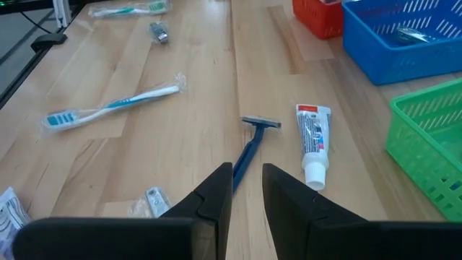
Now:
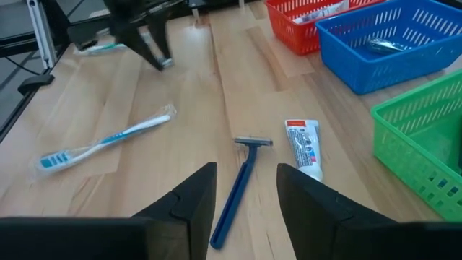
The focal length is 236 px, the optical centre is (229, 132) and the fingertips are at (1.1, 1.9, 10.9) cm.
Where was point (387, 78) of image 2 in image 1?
[410, 70]
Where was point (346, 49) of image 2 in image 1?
[371, 35]
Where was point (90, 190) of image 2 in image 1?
[93, 152]
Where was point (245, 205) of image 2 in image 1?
[245, 184]
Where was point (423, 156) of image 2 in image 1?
[440, 155]
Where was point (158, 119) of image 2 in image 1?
[167, 89]
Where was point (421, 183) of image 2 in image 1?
[432, 184]
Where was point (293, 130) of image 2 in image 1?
[304, 115]
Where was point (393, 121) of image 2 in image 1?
[411, 116]
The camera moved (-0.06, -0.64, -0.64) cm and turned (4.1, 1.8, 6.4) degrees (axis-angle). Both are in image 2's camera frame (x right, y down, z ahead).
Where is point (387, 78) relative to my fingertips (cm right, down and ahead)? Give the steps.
Match in image 1: (410, 70)
Lens distortion: small
With the camera's turn undone = (410, 70) rotated by (-4.1, -1.8, -6.4) degrees = (389, 70)
Disparity in y = 70 - 78 = -8 px, too small to triangulate
Estimated depth ≈ 27.7 cm
Right of the camera ≈ 18.8 cm
Down from the camera ≈ -6.4 cm
Offset = (right, down, depth) - fingertips = (18.8, -6.4, 27.7) - (1.1, 1.9, 10.9) = (17.7, -8.3, 16.8) cm
Between the fingers? no
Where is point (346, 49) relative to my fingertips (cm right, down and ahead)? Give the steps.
Match in image 1: (371, 35)
Lens distortion: small
With the camera's turn undone = (371, 35) rotated by (-4.1, -1.8, -6.4) degrees = (347, 42)
Disparity in y = 42 - 49 = -7 px, too small to triangulate
Estimated depth ≈ 26.7 cm
Right of the camera ≈ 13.5 cm
Down from the camera ≈ -9.5 cm
Offset = (right, down, depth) - fingertips = (13.5, -9.5, 26.7) - (1.1, 1.9, 10.9) = (12.4, -11.4, 15.8) cm
Between the fingers? no
